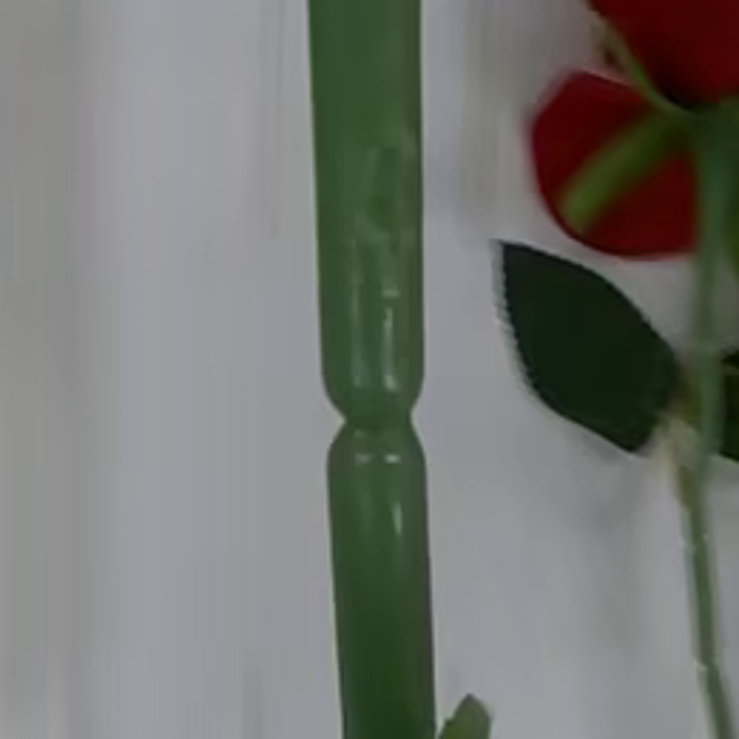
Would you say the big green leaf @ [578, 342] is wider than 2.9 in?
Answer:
no
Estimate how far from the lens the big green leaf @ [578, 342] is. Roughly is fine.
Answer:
approximately 27 cm
